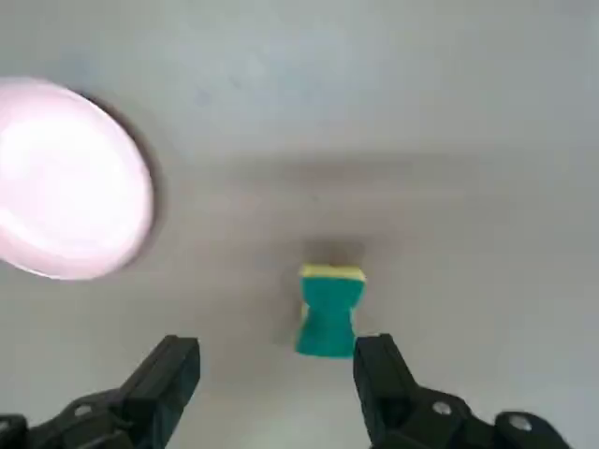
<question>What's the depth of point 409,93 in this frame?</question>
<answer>345 mm.</answer>
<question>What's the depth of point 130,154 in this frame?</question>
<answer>352 mm.</answer>
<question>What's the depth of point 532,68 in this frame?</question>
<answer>336 mm.</answer>
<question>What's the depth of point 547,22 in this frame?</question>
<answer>324 mm.</answer>
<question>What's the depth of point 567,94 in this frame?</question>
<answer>342 mm.</answer>
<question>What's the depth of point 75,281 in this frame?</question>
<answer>412 mm.</answer>
